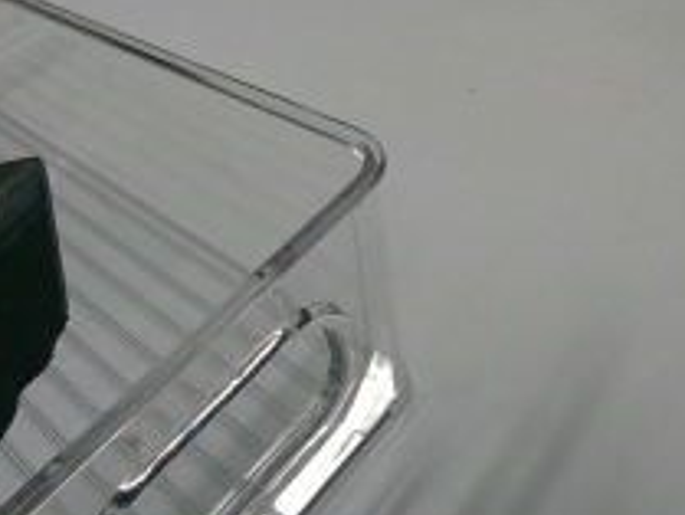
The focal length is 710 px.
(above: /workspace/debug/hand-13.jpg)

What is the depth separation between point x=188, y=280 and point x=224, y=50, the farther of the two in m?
Something like 0.080 m.
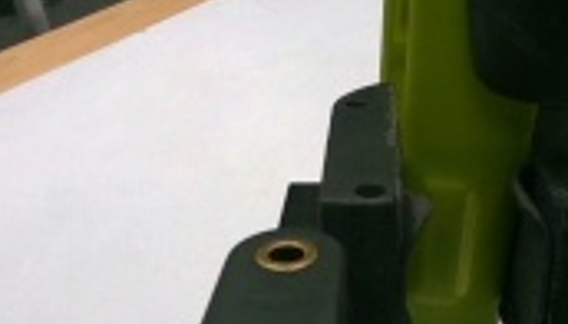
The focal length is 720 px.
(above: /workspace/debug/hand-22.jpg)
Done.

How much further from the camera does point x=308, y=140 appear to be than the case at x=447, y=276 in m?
0.271 m more distance.
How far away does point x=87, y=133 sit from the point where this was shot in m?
Estimated at 0.394 m.
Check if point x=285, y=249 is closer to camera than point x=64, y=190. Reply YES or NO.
YES
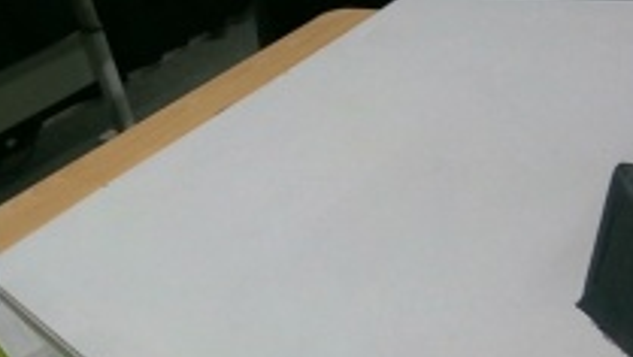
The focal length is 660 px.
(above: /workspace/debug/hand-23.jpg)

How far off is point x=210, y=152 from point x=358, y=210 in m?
Just about 0.138 m.
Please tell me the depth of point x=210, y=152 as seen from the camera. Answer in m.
Its depth is about 0.470 m.
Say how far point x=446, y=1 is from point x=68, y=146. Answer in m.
Approximately 1.663 m.
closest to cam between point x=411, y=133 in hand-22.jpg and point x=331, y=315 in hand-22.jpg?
Point x=331, y=315 in hand-22.jpg is closer to the camera.
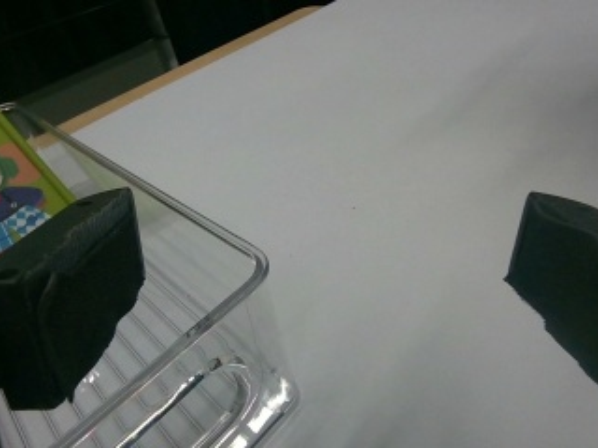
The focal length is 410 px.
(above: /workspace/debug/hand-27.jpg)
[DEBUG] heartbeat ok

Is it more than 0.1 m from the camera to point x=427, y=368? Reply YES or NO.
YES
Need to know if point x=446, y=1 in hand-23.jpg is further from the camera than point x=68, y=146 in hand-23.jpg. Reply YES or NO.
NO
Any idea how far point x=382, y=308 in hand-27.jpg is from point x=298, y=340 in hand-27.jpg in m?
~0.041 m
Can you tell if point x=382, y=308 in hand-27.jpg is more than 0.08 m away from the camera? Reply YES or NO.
YES
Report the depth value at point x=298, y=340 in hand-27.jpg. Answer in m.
Somewhere near 0.181 m.
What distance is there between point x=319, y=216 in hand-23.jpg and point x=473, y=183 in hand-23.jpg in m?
About 0.090 m apart.
